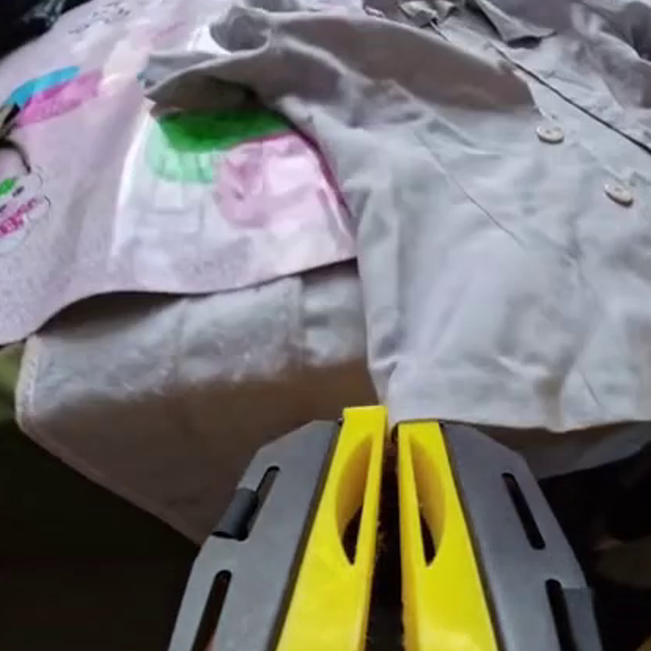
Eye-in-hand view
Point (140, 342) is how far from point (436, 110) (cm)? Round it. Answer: Roughly 35 cm
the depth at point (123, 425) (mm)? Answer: Roughly 284 mm
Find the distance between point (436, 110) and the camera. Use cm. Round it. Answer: Roughly 42 cm
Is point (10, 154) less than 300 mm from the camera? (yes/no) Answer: No
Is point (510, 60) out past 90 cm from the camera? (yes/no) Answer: No
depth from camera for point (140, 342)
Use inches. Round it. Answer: Roughly 11 in
